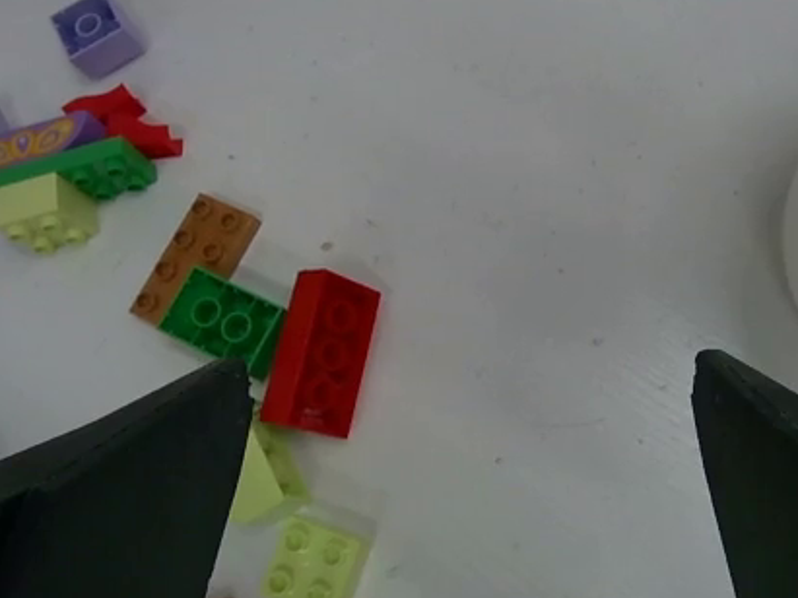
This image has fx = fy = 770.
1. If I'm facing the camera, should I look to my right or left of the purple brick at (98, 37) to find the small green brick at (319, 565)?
left
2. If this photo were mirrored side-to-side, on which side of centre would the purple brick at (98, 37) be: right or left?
right
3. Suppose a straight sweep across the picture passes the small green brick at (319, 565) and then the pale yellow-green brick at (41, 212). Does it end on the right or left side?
left
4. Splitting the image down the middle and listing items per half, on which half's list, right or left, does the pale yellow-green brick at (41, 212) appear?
left
